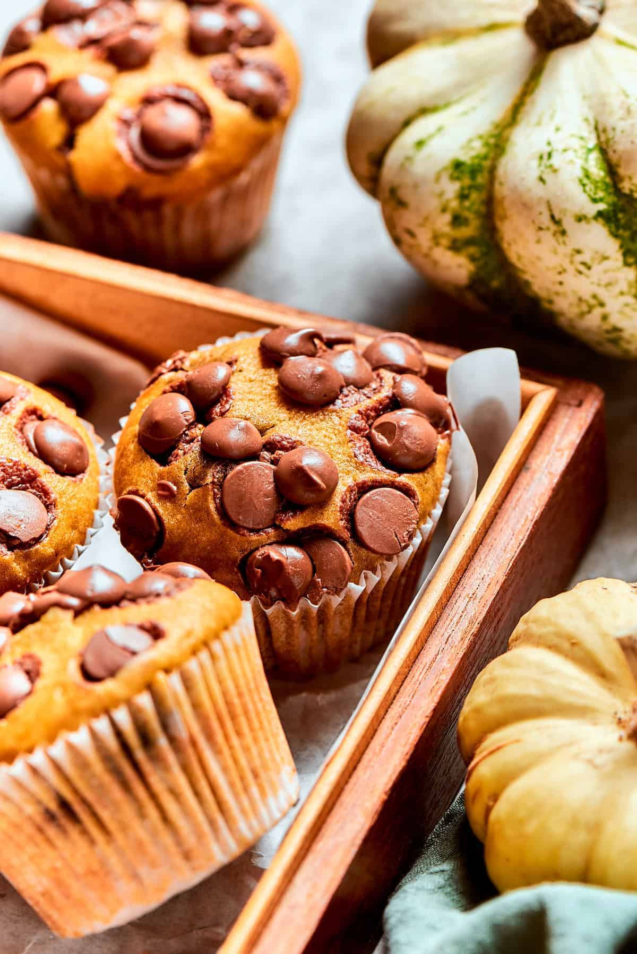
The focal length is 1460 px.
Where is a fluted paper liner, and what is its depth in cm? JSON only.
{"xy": [159, 216], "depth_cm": 36.8}
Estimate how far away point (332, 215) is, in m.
0.413
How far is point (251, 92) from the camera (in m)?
0.357
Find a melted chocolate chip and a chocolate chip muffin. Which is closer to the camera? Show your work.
Melted chocolate chip: at (113, 651), depth ≈ 23.8 cm
Chocolate chip muffin: at (292, 483), depth ≈ 27.6 cm
Depths: 23.8 < 27.6
Closer to the camera: melted chocolate chip
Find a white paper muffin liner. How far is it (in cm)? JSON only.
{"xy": [338, 611], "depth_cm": 29.2}
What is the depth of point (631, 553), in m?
0.335
